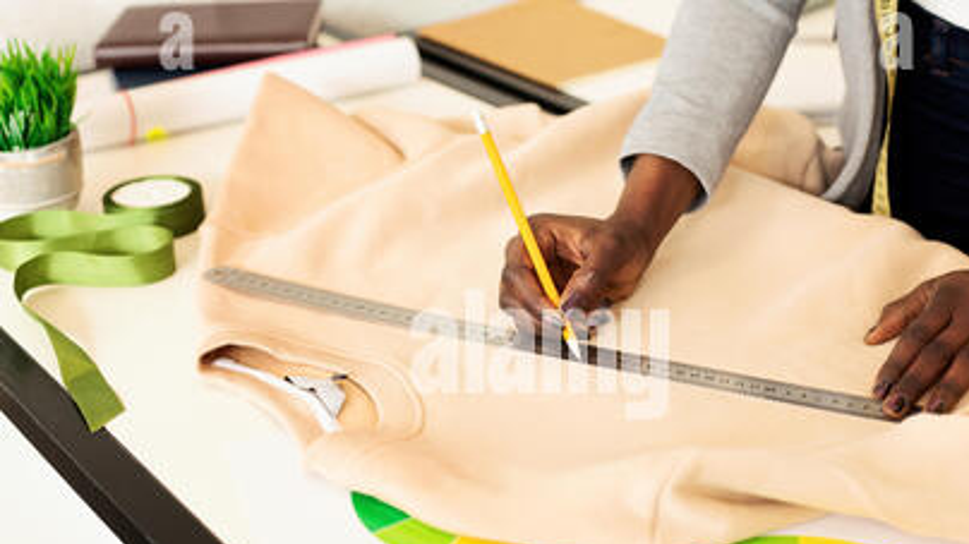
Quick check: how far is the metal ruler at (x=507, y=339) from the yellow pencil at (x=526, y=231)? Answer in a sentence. Going straight from the metal ruler at (x=507, y=339) to the yellow pencil at (x=526, y=231) covers 7.3 centimeters.
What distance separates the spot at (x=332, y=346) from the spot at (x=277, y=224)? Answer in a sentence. The real-world distance between the spot at (x=332, y=346) and the spot at (x=277, y=224) is approximately 20.0 centimeters.
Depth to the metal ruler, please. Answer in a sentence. The range from the camera to the metal ruler is 118.6 centimeters.
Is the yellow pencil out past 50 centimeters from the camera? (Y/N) Y
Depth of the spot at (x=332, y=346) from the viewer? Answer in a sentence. The range from the camera to the spot at (x=332, y=346) is 117.9 centimeters.
